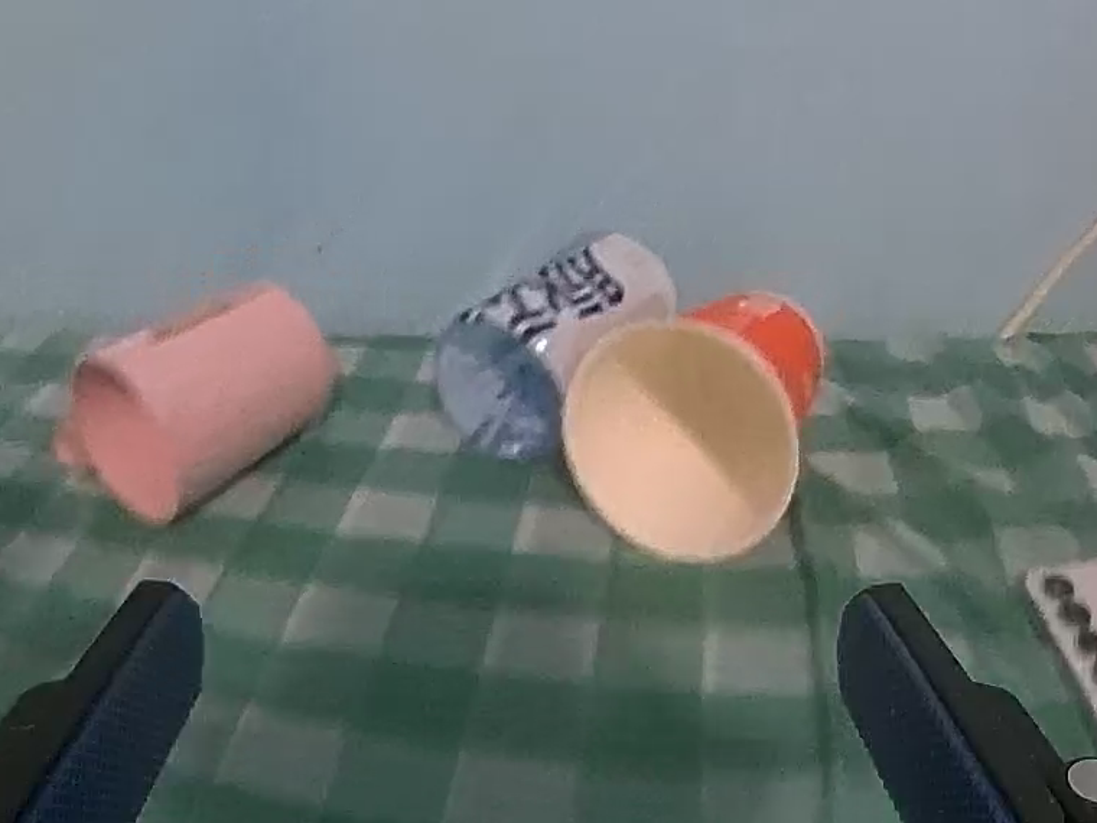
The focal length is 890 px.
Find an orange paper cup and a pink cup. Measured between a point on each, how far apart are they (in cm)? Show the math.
Orange paper cup: at (780, 331), depth ≈ 33.6 cm
Pink cup: at (179, 403), depth ≈ 31.4 cm
Gap across the image ≈ 22.9 cm
Depth gap = 33.6 − 31.4 = 2.2 cm
Total distance = √(gap across the image² + depth gap²) = √(22.9² + 2.2²) = 23.0 cm
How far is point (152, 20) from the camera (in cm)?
41.7
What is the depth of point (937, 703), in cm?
8.3
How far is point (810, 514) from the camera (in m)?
0.330
